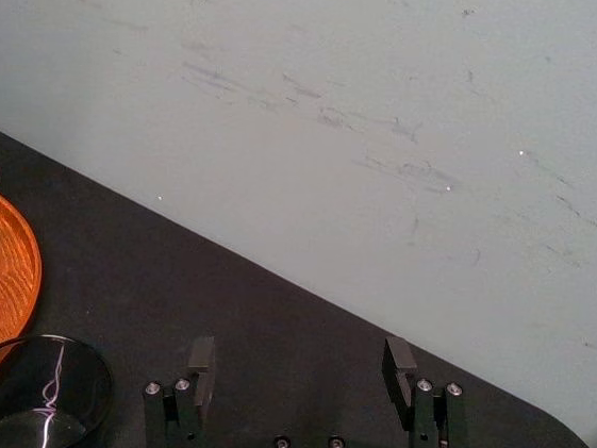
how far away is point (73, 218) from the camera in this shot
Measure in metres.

0.391

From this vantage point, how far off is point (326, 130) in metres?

0.387

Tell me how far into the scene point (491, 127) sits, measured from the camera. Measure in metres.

0.351

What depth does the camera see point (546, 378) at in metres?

0.418

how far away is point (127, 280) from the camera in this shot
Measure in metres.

0.346

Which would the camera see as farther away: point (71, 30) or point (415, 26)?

point (71, 30)

